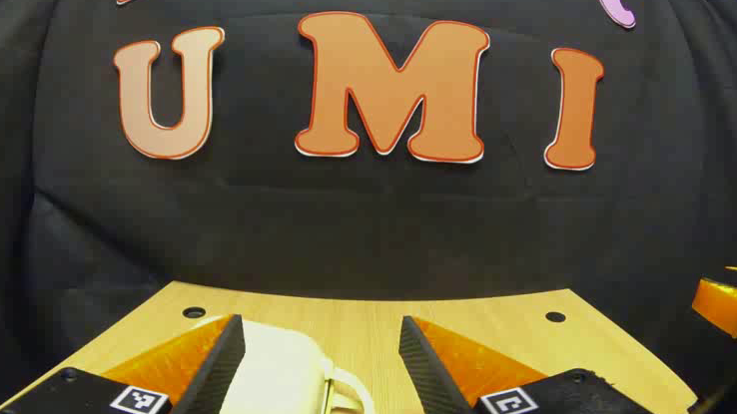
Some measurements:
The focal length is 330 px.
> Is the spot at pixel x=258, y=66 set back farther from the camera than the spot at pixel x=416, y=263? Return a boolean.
false
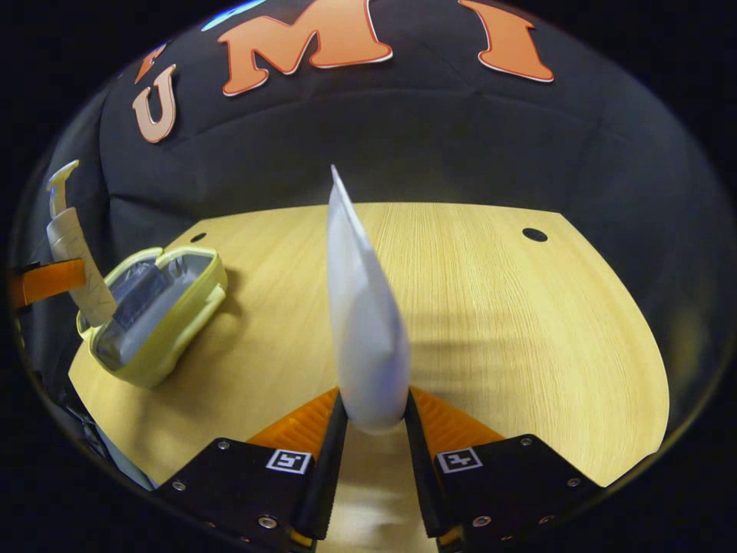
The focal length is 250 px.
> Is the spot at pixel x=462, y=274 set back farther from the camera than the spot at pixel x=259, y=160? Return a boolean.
false
